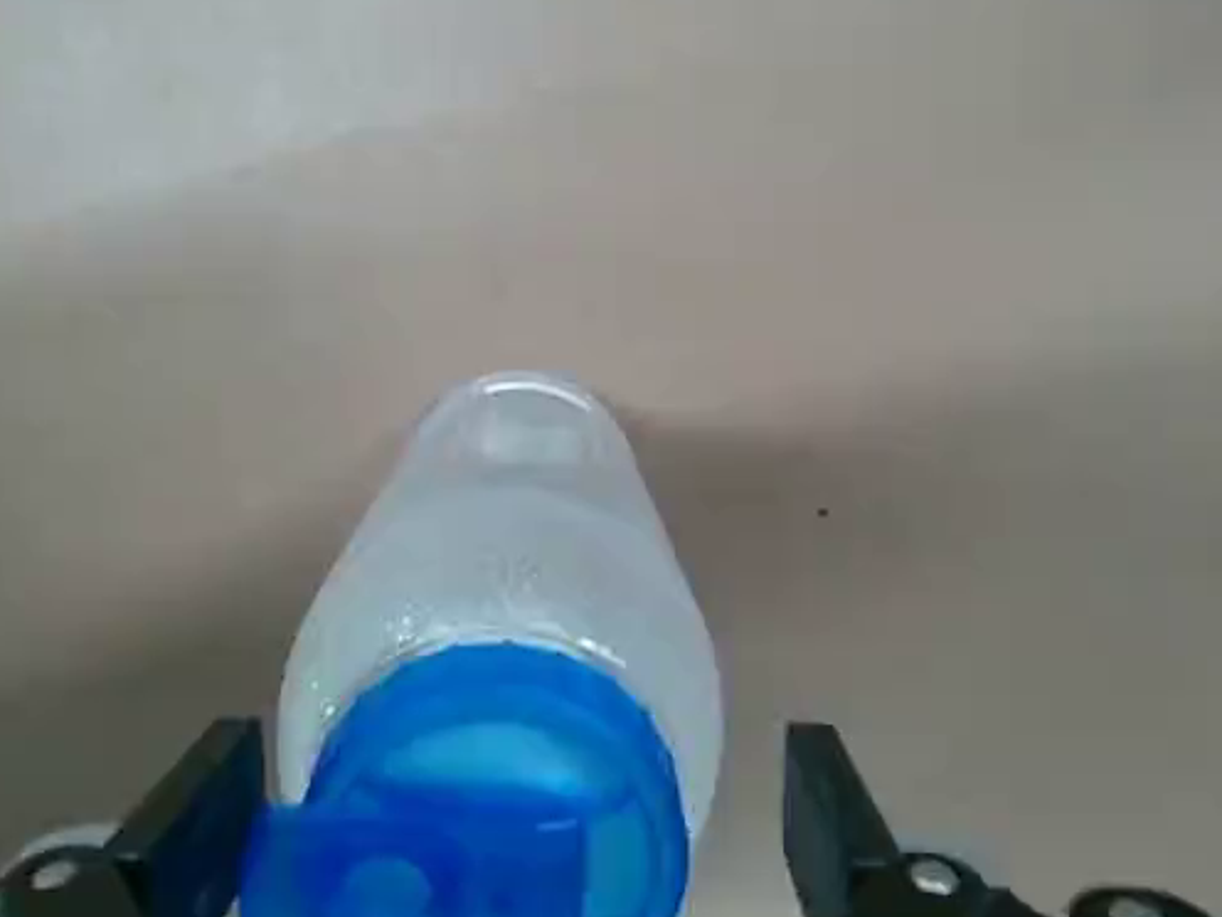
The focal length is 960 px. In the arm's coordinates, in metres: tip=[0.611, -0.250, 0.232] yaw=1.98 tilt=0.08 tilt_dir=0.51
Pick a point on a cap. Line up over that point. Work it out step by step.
Cap: pixel (481, 839)
Going straight down, the gripper lands at: (530, 742)
Gap right in the picture ≈ -0.004 m
Gap up in the picture ≈ 0.003 m
Picture right, in the arm's axes = (cos(yaw), sin(yaw)) = (cos(1.98), sin(1.98)) = (-0.398, 0.917)
Picture up, in the arm's axes = (-sin(yaw), cos(yaw)) = (-0.917, -0.398)
Move = gap right × picture right + gap up × picture up = -0.004 × (-0.398, 0.917) + 0.003 × (-0.917, -0.398) = (-0.001, -0.005) m
Target = tip + move = (0.611, -0.250) + (-0.001, -0.005) = (0.610, -0.255) m
Length of the move = √((-0.001)² + (-0.005)²) = 0.005 m
Lined up to begin with (within 0.02 m)? 0.005 < 0.02, so yes
